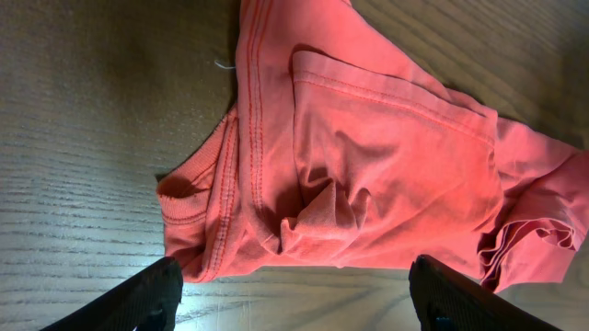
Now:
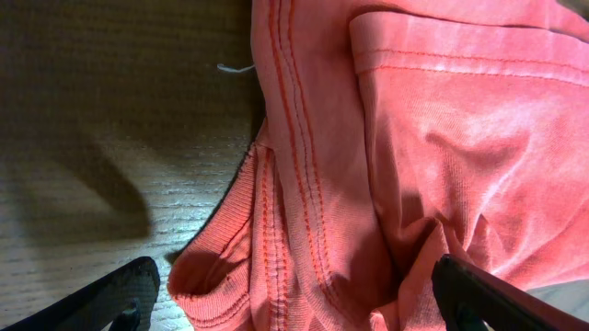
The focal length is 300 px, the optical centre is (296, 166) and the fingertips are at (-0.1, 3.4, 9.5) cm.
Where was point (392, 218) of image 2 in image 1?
[304, 173]
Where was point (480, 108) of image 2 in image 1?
[368, 120]
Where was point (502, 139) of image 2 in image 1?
[383, 142]
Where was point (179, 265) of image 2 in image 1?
[163, 182]
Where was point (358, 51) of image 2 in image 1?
[295, 70]
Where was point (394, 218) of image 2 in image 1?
[305, 173]
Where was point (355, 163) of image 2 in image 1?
[285, 133]
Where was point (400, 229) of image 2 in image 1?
[307, 179]
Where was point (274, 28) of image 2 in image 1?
[249, 48]
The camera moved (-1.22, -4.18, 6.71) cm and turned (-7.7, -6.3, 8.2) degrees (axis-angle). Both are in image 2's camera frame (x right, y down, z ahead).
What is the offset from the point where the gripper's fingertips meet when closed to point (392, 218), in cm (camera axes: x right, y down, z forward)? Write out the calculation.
Same point in image 1: (304, 173)
Lens distortion: small
Without the rotation = (304, 173) rotated by (7.7, 6.3, -8.2) degrees = (335, 129)
Parallax in y = 129 - 218 = -89 px
Pixels from centre = 129 - 166 = -37 px
Depth = (focal length × move down - pixels from centre × move ahead) / parallax = (300 × (-4.18) - (-37) × 6.71) / (-89) = (-1254 - (-248.27)) / (-89) = -1005.73 / (-89) = 11.3 cm
Right of the camera = (x - centre x) × depth / focal length = (392 - 296) × 11.3 / 300 = 3.6 cm
Down from the camera = (y - centre y) × depth / focal length = (218 - 166) × 11.3 / 300 = 2.0 cm
Offset = (right, down, depth) - fingertips = (3.6, 2.0, 11.3) - (-0.1, 3.4, 9.5) = (3.7, -1.4, 1.8) cm
Between the fingers? no
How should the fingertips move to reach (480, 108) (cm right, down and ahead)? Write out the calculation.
Same point in image 1: (368, 120)
Lens distortion: small
Without the rotation = (368, 120) rotated by (7.7, 6.3, -8.2) degrees = (396, 62)
Parallax in x = 396 - 480 = -84 px
Pixels from centre = 396 - 296 = 100 px
Depth = (focal length × move right - pixels from centre × move ahead) / parallax = (300 × (-1.22) - 100 × 6.71) / (-84) = (-366 - 671) / (-84) = -1037 / (-84) = 12.3 cm
Right of the camera = (x - centre x) × depth / focal length = (480 - 296) × 12.3 / 300 = 7.5 cm
Down from the camera = (y - centre y) × depth / focal length = (108 - 166) × 12.3 / 300 = -2.4 cm
Offset = (right, down, depth) - fingertips = (7.5, -2.4, 12.3) - (-0.1, 3.4, 9.5) = (7.6, -5.8, 2.8) cm
Between the fingers? no
